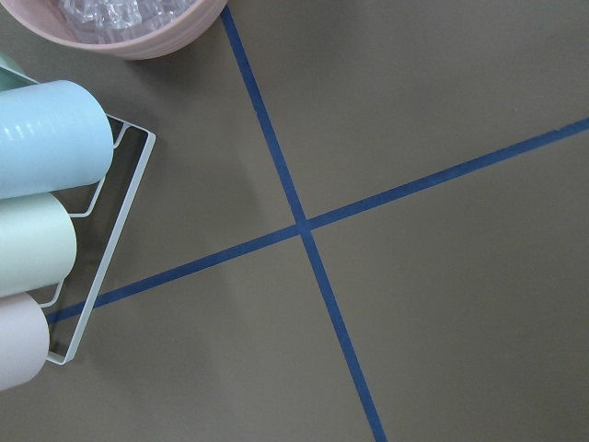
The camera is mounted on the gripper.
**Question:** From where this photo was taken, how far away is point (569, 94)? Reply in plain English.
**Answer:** Estimated at 0.366 metres.

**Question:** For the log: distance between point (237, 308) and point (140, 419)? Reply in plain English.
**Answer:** That's roughly 0.136 metres.

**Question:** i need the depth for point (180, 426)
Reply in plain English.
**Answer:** Depth: 0.387 metres.

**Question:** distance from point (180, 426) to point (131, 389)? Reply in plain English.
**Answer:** Estimated: 0.057 metres.

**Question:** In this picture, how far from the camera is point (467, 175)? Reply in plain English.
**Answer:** It's 0.371 metres away.

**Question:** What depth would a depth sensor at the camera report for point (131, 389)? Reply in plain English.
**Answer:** Its depth is about 0.390 metres.

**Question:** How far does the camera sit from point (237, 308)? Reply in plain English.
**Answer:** Approximately 0.384 metres.

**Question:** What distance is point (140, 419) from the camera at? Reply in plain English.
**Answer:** Somewhere near 0.389 metres.

